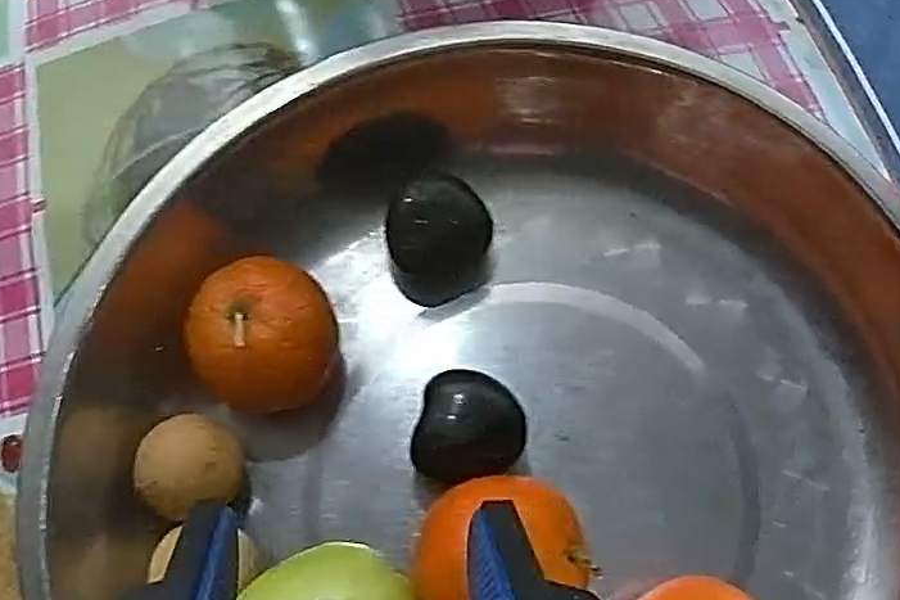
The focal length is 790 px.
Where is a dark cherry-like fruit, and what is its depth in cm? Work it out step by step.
Pixel: (474, 427)
Endpoints: (419, 417), (524, 445)
Span in the image = sqrt((524 - 419)^2 + (445 - 417)^2) = 109 px
True span: about 2.4 cm
Depth = focal length * true span / span in the image = 790 * 2.4 / 109 = 17.4 cm
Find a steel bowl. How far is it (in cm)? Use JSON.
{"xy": [737, 346], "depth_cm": 18.8}
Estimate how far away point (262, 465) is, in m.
0.192
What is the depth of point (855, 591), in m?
0.160
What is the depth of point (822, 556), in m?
0.166
